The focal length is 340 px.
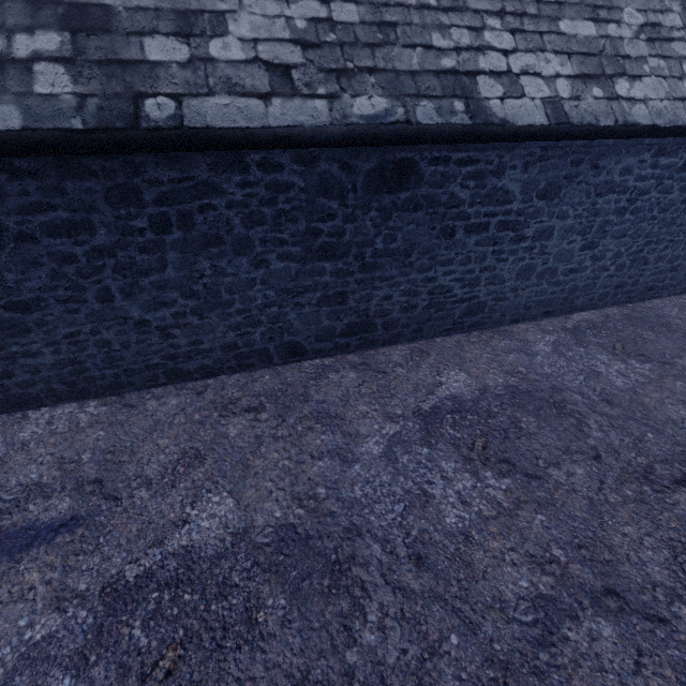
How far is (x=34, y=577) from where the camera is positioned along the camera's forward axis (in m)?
2.79

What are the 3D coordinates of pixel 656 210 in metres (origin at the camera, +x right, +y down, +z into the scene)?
(4.78, -2.02, 5.23)

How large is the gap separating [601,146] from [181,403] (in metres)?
6.20

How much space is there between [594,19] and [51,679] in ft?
27.2

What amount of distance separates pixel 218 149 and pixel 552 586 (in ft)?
15.2

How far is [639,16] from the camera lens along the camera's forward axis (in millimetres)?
4449

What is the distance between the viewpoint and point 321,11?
3.41m

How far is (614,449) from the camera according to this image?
12.6 ft

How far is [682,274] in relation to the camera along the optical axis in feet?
20.9

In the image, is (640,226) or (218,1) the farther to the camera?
(640,226)

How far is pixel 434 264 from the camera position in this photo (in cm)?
463

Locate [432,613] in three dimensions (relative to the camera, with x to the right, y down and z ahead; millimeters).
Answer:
(686, 2076, 2631)

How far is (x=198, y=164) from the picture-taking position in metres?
3.21

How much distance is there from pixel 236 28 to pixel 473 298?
4.23 metres

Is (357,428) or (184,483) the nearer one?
(184,483)

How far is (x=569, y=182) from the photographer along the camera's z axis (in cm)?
449

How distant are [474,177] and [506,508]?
11.9ft

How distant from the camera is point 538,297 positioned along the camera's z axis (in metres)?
5.61

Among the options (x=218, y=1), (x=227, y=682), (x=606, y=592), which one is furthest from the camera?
(x=218, y=1)

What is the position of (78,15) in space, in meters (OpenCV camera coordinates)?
(-2.22, -2.75, 2.88)

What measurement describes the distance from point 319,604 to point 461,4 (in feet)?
20.0

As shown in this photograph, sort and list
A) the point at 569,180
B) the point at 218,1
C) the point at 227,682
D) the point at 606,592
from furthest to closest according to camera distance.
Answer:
the point at 569,180 → the point at 218,1 → the point at 606,592 → the point at 227,682

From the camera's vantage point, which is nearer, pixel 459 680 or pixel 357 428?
pixel 459 680
